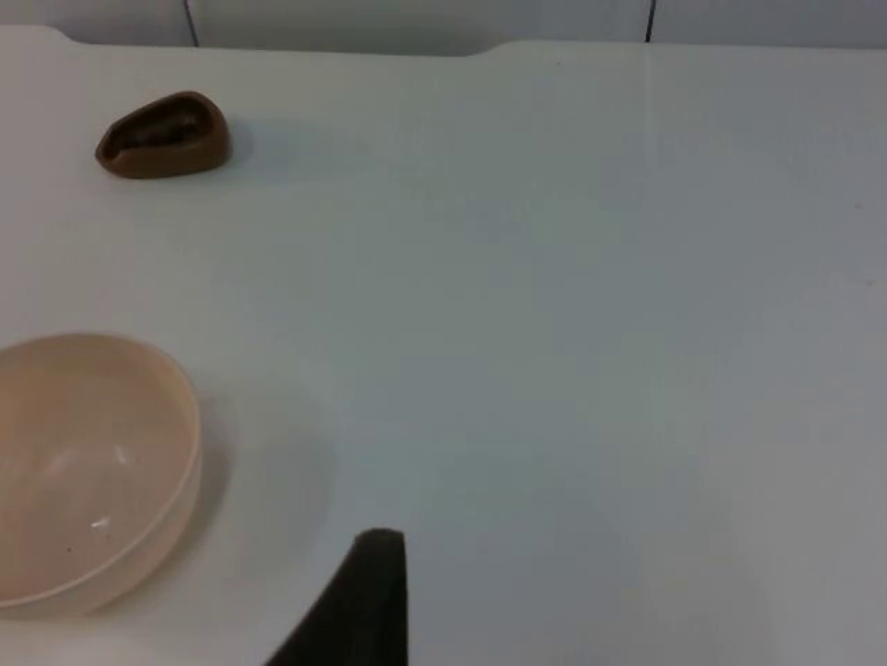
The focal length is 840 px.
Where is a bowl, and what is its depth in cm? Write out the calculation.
Pixel: (100, 415)
Endpoints: (100, 335), (100, 605)
Size in pixels = 605 − 335 = 270 px
Physical size ≈ 13.6 cm
Distance from the camera = focal length × physical size / size in pixels = 840 × 13.6 / 270 = 42.3 cm
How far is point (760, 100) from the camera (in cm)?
66.3
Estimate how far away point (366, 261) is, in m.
0.56
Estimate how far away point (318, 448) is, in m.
0.47
